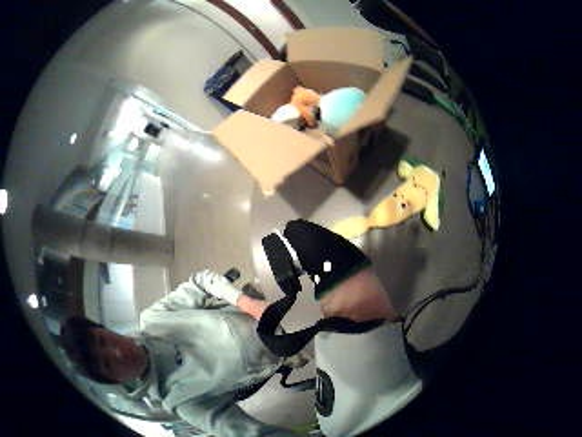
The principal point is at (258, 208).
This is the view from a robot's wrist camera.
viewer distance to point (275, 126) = 221 mm
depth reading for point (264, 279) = 355 mm
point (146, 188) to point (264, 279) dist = 4772 mm
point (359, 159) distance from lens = 272 mm
